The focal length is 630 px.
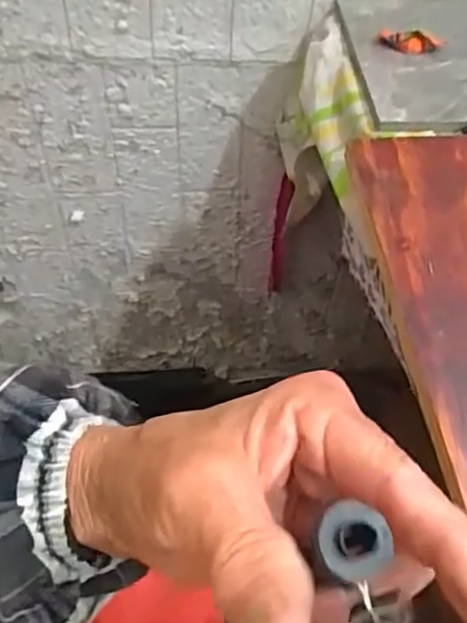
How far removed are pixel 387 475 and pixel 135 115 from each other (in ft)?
2.11

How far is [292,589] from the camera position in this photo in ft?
0.46

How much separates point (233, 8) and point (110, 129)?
0.20 m

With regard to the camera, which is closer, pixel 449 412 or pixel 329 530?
pixel 329 530

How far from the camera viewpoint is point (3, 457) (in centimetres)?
22.9

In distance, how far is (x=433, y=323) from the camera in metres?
0.38

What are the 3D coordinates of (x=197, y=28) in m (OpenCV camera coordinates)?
(-0.034, -0.285, 0.652)

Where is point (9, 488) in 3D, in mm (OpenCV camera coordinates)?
(-79, 63, 227)

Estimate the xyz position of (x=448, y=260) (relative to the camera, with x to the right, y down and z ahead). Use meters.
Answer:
(0.143, -0.034, 0.408)

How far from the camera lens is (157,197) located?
83.3cm

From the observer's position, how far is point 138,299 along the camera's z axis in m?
1.00

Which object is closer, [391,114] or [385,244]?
[385,244]

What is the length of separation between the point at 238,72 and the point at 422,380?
1.508ft

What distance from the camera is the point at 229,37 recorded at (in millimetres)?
660

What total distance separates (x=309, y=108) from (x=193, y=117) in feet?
0.64

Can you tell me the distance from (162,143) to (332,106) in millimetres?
262

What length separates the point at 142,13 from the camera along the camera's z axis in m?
0.63

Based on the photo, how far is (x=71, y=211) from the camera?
0.84m

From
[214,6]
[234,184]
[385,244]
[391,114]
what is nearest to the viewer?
[385,244]

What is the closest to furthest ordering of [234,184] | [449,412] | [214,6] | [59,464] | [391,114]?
1. [59,464]
2. [449,412]
3. [391,114]
4. [214,6]
5. [234,184]

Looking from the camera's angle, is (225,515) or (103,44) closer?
(225,515)

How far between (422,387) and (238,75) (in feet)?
1.52

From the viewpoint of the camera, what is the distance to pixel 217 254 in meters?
0.94
